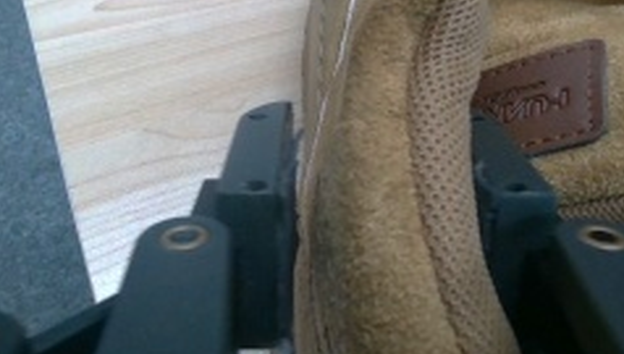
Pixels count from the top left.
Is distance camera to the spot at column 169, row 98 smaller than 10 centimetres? no
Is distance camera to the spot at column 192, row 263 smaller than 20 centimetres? yes
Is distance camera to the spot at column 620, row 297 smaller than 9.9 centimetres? yes
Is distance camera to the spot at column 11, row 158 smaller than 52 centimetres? no
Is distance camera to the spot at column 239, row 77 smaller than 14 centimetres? no
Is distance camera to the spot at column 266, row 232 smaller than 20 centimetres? yes
